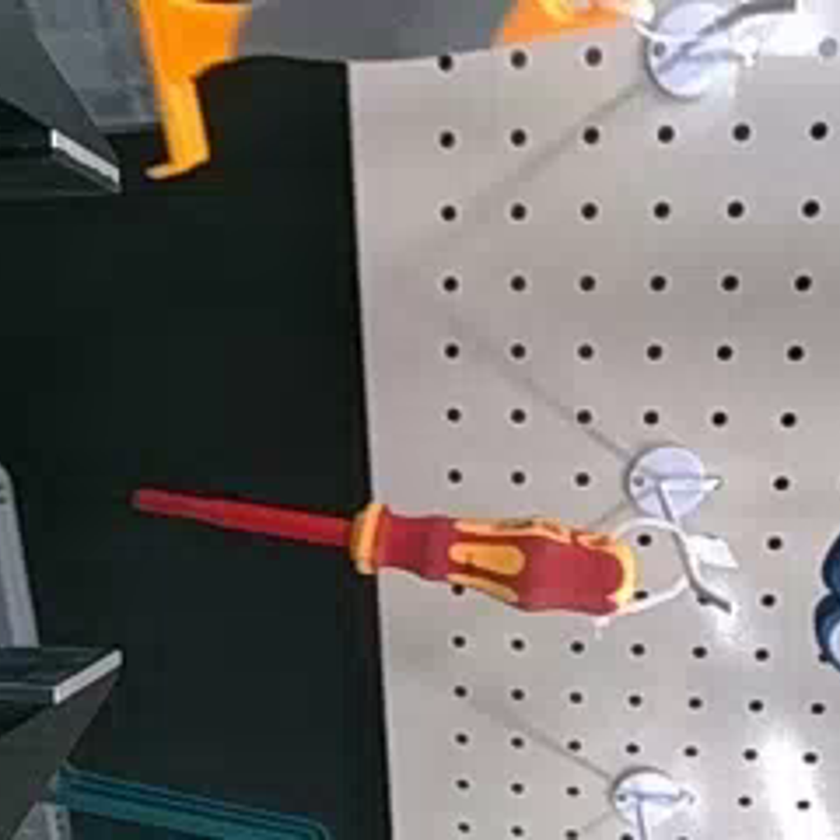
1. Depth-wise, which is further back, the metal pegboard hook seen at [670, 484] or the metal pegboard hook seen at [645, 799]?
the metal pegboard hook seen at [645, 799]
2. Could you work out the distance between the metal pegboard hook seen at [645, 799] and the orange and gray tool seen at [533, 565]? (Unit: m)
0.199 metres
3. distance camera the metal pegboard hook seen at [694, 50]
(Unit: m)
0.287 metres
